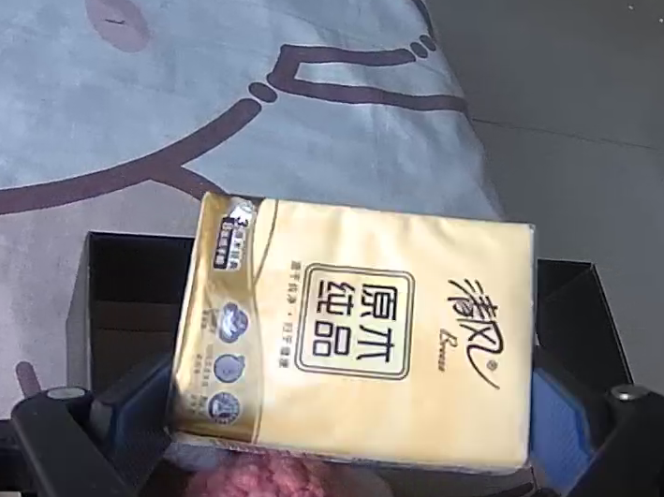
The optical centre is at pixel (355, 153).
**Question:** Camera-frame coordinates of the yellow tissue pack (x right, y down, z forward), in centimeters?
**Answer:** (0.1, 2.5, 12.2)

